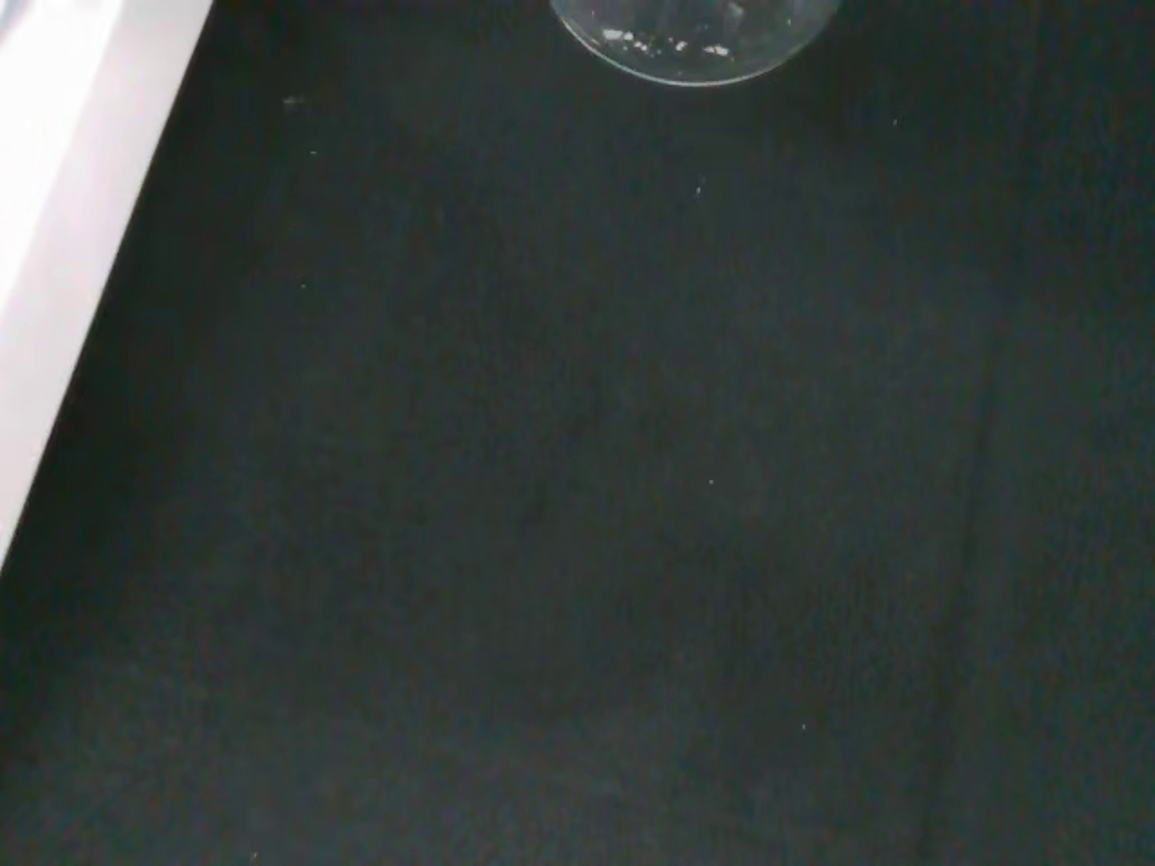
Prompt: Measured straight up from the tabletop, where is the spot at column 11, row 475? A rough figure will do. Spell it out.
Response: one inch

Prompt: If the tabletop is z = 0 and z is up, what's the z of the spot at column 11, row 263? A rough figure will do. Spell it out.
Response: two inches

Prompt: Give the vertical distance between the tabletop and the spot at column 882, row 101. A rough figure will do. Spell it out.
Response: zero inches

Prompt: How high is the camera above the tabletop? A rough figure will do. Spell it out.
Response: ten inches

